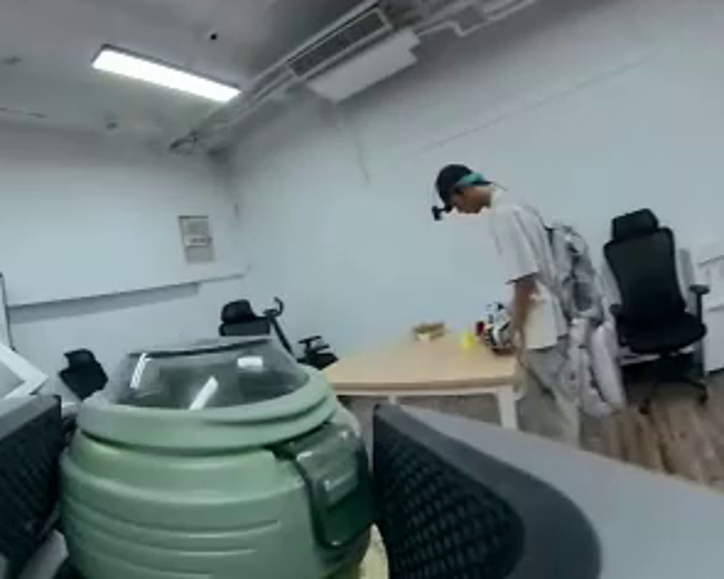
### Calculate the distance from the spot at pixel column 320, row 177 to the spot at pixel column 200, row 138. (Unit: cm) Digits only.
144

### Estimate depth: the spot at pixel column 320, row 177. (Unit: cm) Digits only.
390

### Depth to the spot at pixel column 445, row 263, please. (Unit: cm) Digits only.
354

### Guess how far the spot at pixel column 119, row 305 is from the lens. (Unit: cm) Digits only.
302

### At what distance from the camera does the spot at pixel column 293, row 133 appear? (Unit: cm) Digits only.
394

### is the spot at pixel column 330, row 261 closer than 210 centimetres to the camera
Nope

